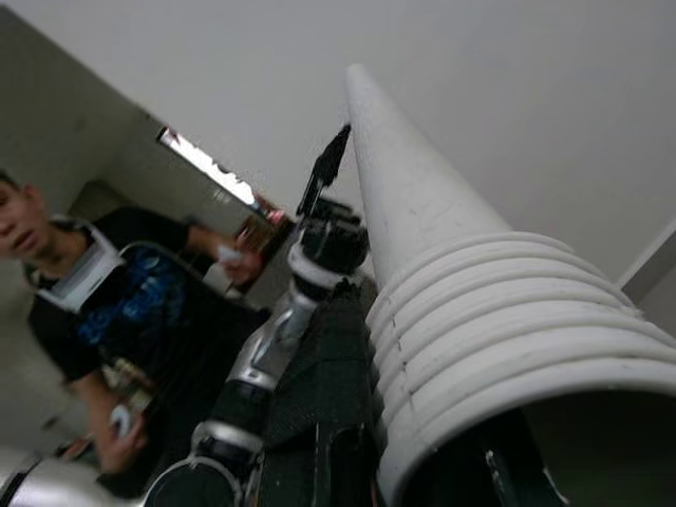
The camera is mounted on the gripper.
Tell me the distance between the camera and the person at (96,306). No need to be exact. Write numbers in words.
One hundred seven centimetres.
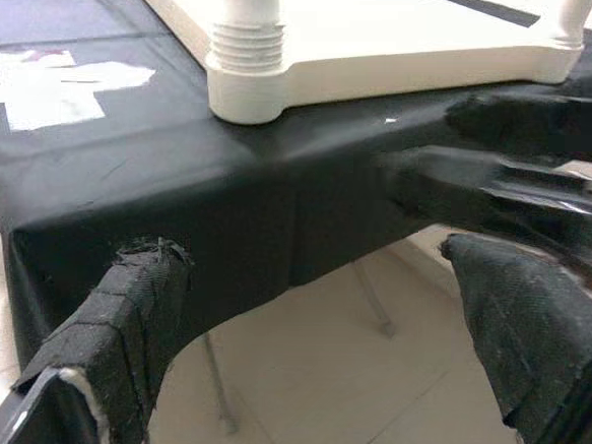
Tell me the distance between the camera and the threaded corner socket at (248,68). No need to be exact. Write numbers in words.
Twenty-six centimetres.
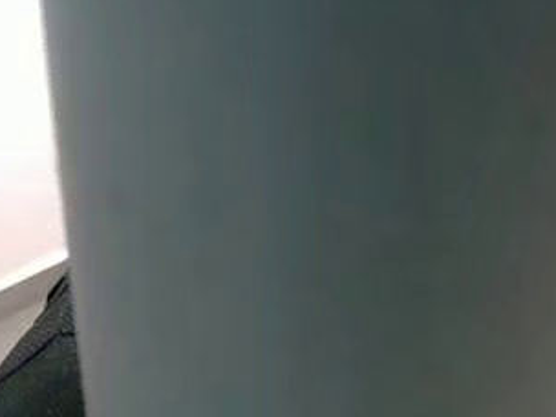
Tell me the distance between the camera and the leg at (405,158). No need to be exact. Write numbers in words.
Five centimetres.
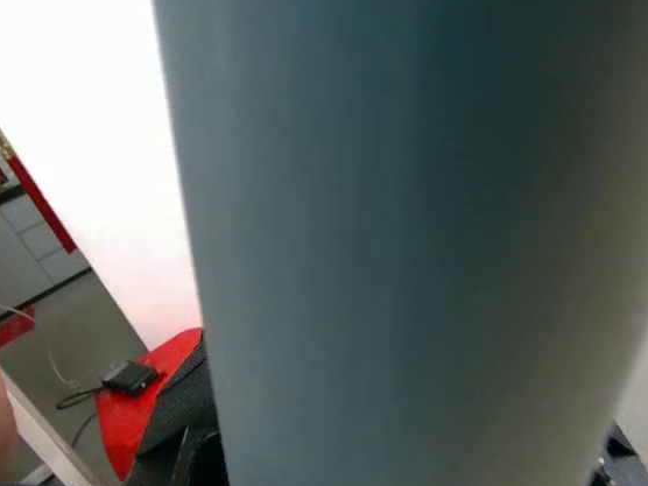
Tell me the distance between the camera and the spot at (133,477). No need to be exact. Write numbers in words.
Six centimetres.
